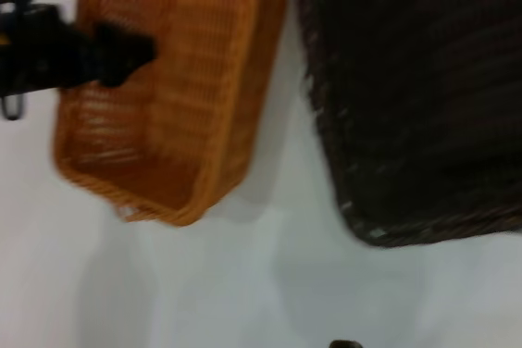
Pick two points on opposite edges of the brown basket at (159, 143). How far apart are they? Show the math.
Real size ≈ 15.7 cm
Opposite edges: (83, 86), (257, 120)
Apparent size = √((257 − 83)² + (120 − 86)²) = 177 px
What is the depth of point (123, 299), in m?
0.65
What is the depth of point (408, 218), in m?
0.39
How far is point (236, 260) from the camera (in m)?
0.56
